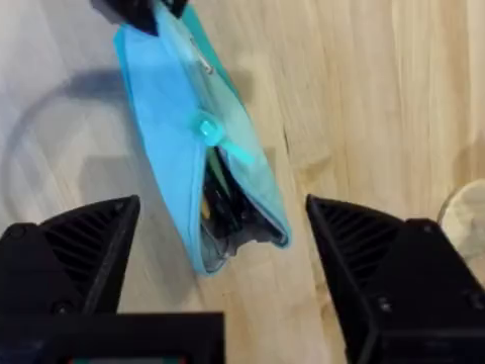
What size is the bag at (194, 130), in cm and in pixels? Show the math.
Physical span ≈ 19.6 cm
Opposite edges: (156, 36), (241, 243)
Apparent span = √((241 - 156)² + (243 - 36)²) = 224 px
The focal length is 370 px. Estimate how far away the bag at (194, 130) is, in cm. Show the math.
Distance from the camera = focal length · physical span / apparent span = 370 · 19.6 / 224 = 32.4 cm
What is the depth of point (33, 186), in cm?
33.9
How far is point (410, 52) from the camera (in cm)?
39.2
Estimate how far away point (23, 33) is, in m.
0.306
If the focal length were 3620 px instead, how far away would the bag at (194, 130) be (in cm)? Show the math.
Distance from the camera = focal length · physical span / apparent span = 3620 · 19.6 / 224 = 316.8 cm
